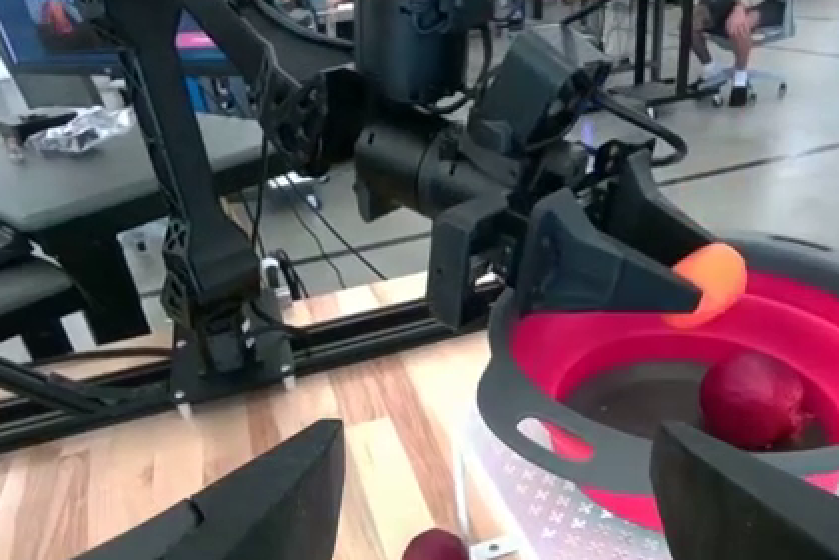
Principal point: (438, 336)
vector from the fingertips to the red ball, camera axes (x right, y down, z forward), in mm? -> 157, 15, 220
